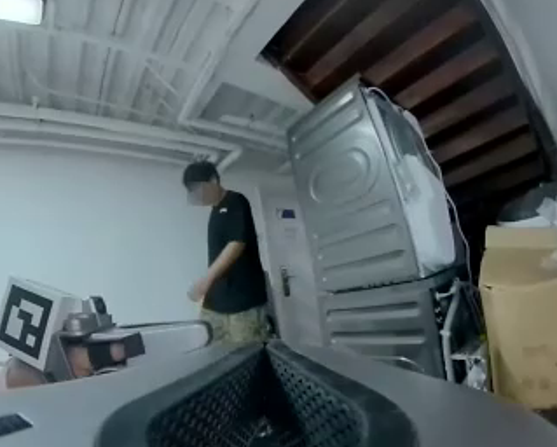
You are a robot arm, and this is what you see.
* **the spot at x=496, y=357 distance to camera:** 42.0 centimeters
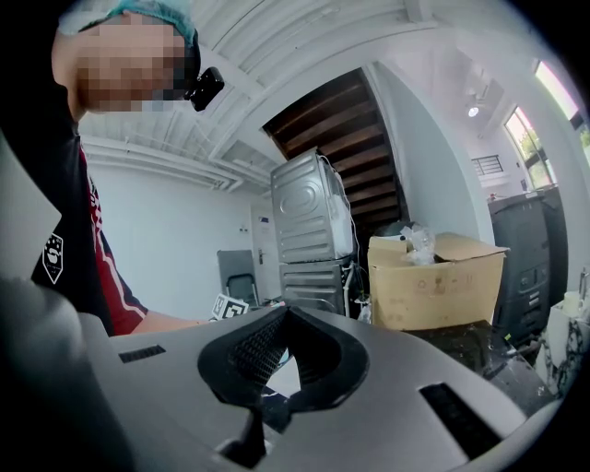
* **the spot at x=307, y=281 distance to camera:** 96.5 centimeters
